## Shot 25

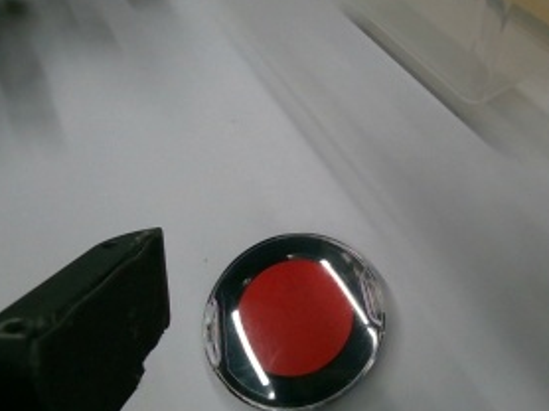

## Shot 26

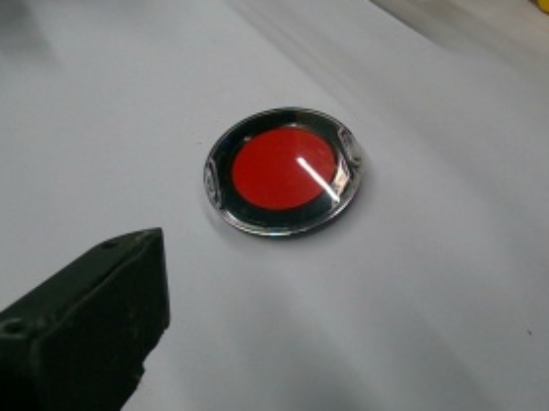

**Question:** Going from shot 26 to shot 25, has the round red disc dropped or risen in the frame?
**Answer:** Dropped.

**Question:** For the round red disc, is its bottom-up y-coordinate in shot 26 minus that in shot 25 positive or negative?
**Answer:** Positive.

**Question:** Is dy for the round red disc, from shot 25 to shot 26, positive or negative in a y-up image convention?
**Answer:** Positive.

